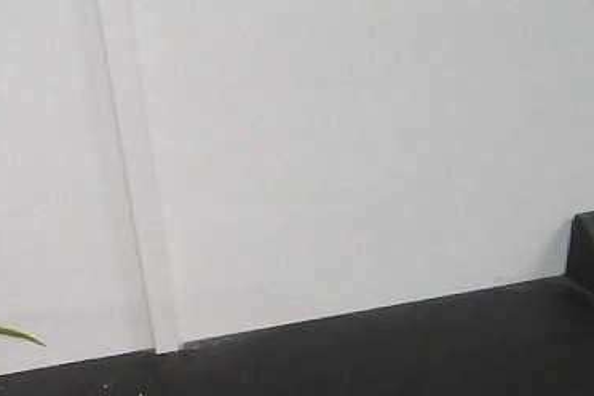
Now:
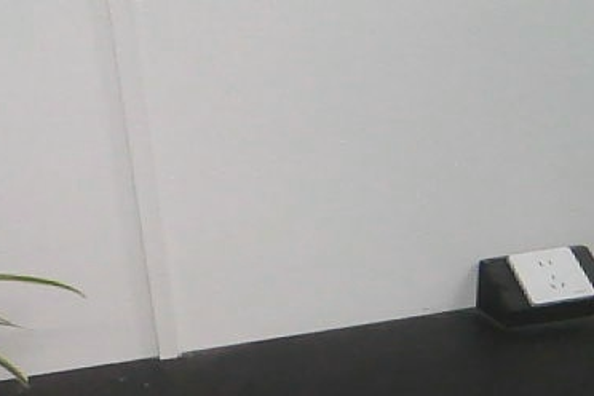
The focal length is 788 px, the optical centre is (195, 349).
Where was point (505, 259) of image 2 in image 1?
out of view
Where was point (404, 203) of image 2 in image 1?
[483, 141]
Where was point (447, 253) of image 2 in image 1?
[534, 206]
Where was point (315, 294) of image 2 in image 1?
[358, 264]
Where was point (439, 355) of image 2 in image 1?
[532, 353]
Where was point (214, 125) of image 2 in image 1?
[227, 34]
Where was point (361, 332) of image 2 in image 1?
[418, 314]
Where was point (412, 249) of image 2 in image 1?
[488, 203]
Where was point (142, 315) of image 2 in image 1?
[131, 297]
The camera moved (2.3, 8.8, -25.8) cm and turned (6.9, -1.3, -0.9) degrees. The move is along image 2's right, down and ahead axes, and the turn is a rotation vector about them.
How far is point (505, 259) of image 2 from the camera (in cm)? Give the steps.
In image 1: out of view, so can't triangulate
Estimated depth ~ 106.7 cm
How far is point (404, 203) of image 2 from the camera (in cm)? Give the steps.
In image 1: (483, 141)
Lens distortion: small
With the camera's turn undone = (483, 141) rotated by (-6.9, 1.3, 0.9) degrees = (499, 243)
Shift in x = 499 - 404 = 95 px
Pixels from centre = 499 - 195 = 304 px
Depth = (focal length * move right - pixels from centre * move ahead) / shift = (788 * 2.3 - 304 * (-25.8)) / 95 = (1812.4 - (-7843.2)) / 95 = 9655.6 / 95 = 101.6 cm
